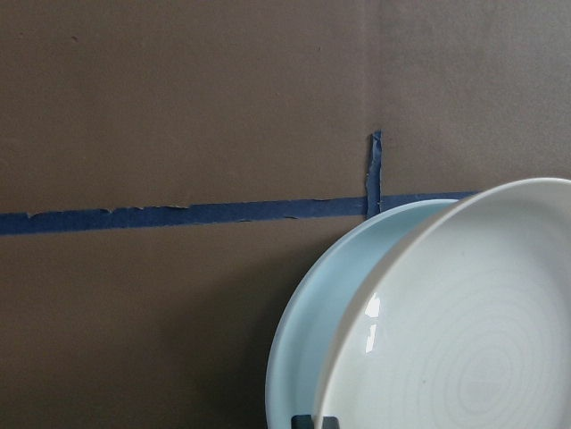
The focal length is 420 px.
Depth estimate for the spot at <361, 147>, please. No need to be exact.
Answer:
0.22 m.
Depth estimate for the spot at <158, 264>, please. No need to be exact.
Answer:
0.20 m.
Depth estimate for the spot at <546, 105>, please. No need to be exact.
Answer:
0.25 m.
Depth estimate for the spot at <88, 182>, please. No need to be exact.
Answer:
0.19 m.
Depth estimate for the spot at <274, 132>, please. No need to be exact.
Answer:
0.21 m.
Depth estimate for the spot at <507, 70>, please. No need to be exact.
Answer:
0.24 m.
